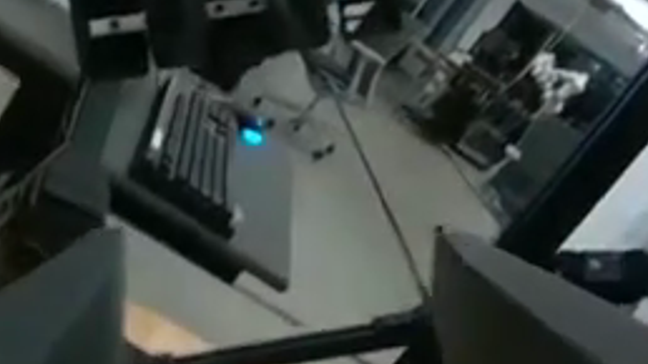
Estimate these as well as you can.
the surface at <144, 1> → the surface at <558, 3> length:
196.8 inches
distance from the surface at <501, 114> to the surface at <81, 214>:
187.8 inches
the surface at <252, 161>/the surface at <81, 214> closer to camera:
the surface at <81, 214>
